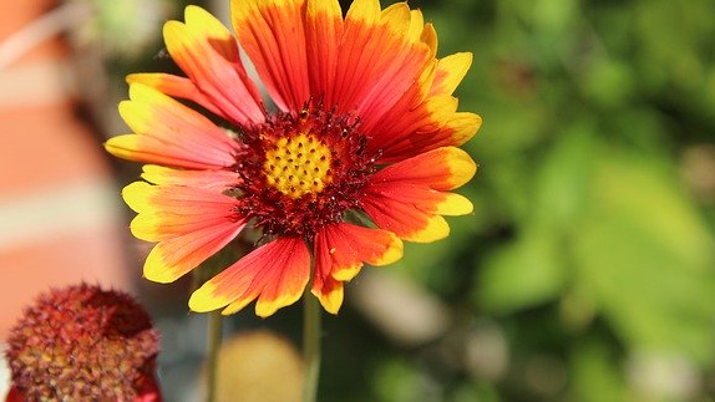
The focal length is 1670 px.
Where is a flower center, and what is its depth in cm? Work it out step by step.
Pixel: (302, 171)
Edge pixels: (237, 209), (365, 136)
Apparent size = √((365 - 237)² + (209 - 136)²) = 147 px
Actual size ≈ 2.8 cm
Depth = focal length × actual size / apparent size = 1670 × 2.8 / 147 = 31.8 cm
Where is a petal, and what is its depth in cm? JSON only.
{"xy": [274, 39], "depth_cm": 30.2}
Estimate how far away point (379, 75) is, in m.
0.298
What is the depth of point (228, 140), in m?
0.319
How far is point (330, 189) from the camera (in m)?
0.320
